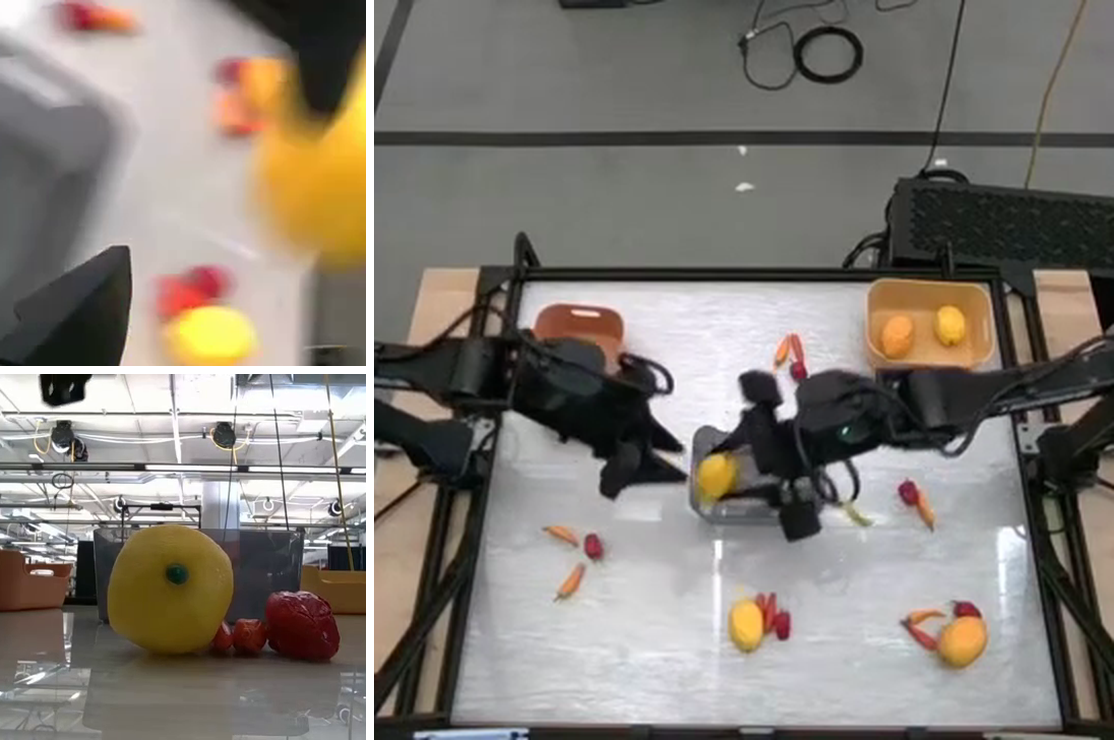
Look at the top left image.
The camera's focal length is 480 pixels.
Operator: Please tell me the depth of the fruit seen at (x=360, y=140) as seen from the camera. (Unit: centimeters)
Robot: 12.4
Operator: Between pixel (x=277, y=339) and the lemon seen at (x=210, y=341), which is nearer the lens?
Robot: lemon seen at (x=210, y=341)
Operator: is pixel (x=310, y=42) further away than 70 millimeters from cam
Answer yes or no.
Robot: Yes
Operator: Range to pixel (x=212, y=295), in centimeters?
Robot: 41.5
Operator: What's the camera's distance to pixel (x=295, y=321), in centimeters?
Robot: 47.9
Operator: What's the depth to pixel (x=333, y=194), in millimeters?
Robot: 132
